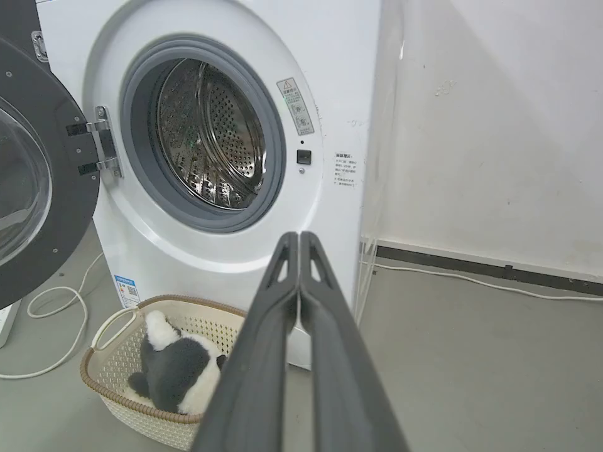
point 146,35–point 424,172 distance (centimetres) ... 77.0
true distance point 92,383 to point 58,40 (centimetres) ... 59.6
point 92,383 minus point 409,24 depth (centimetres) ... -28.5
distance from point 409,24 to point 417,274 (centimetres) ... 71.7
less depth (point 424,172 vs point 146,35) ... point 146,35
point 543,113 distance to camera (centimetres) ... 76.2
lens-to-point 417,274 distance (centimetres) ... 101.8
